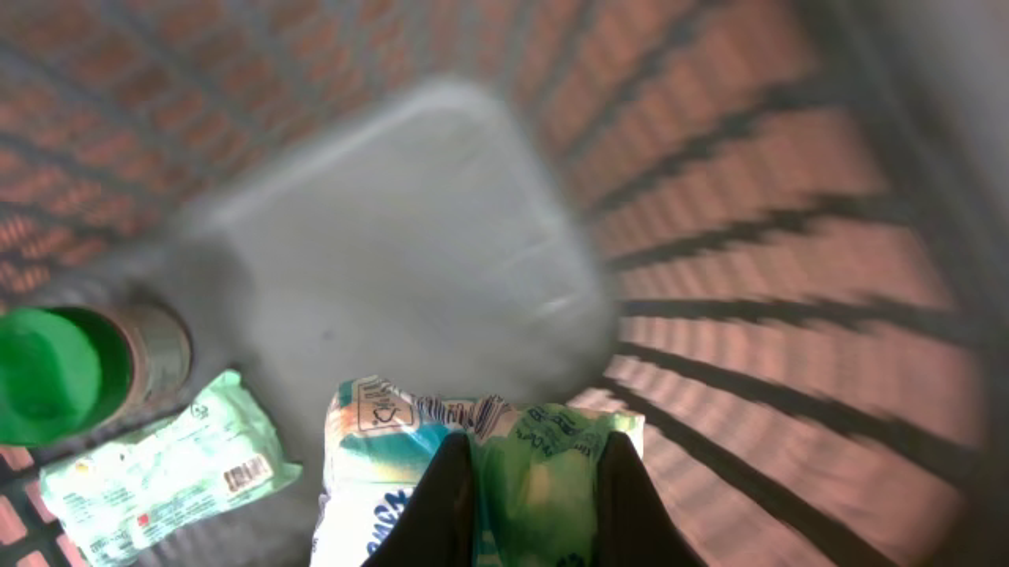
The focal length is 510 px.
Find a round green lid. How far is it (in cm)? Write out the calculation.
Pixel: (51, 364)
Opposite edges: (51, 314), (51, 441)
Size in the image = 441 - 314 = 127 px
Actual size ~ 6.0 cm
Depth = focal length * actual size / size in the image = 510 * 6.0 / 127 = 24.1 cm
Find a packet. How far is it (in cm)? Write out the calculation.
Pixel: (191, 466)
Opposite edges: (142, 428), (192, 521)
Size in the image = sqrt((192 - 142)**2 + (521 - 428)**2) = 106 px
Actual size ~ 6.2 cm
Depth = focal length * actual size / size in the image = 510 * 6.2 / 106 = 29.8 cm
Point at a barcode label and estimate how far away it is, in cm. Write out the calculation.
Pixel: (254, 471)
Opposite edges: (228, 486), (268, 463)
Size in the image = sqrt((268 - 228)**2 + (486 - 463)**2) = 46 px
Actual size ~ 2.6 cm
Depth = focal length * actual size / size in the image = 510 * 2.6 / 46 = 28.8 cm
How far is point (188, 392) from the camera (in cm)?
32.0
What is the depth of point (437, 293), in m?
0.331
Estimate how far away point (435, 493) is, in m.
0.066
